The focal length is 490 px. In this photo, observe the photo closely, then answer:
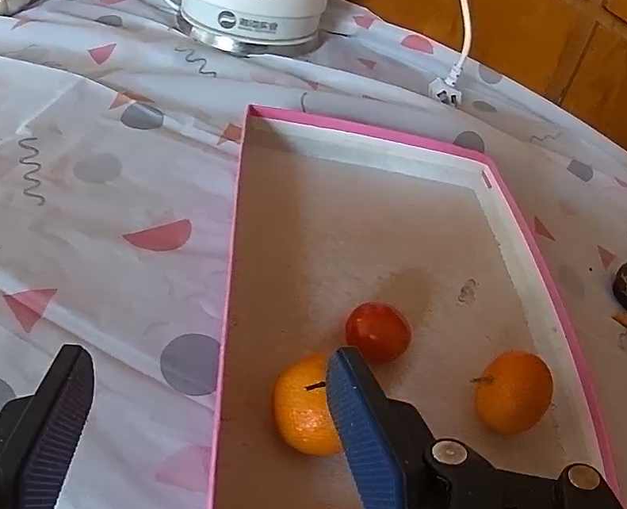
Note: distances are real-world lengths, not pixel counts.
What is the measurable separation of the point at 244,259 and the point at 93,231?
0.08 m

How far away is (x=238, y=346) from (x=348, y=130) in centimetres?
17.9

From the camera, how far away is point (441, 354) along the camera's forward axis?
24.7 centimetres

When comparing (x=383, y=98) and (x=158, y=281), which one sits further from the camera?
(x=383, y=98)

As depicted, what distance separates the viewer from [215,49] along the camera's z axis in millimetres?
420

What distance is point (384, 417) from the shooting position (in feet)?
0.31

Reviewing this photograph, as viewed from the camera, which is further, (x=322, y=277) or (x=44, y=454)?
(x=322, y=277)

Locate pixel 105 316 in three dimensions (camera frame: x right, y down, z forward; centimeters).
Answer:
(-9.4, 3.0, 20.8)

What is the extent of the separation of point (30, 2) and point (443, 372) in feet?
1.79

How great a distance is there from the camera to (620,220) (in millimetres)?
425

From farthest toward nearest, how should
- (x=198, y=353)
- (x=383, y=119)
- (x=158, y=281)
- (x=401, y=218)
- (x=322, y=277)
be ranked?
(x=383, y=119), (x=401, y=218), (x=322, y=277), (x=158, y=281), (x=198, y=353)

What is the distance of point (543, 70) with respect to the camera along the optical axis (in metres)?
0.51

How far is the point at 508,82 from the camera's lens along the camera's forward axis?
51.0cm

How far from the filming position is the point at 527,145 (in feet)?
1.35

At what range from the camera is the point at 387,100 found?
403 mm

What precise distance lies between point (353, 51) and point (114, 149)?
316mm

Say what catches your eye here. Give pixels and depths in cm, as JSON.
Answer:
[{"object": "pink-rimmed tray", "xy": [506, 209], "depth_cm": 32.1}, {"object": "red tomato", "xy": [378, 332], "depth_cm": 21.9}]

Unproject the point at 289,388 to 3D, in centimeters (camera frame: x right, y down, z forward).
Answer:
(-0.8, 5.1, 18.1)
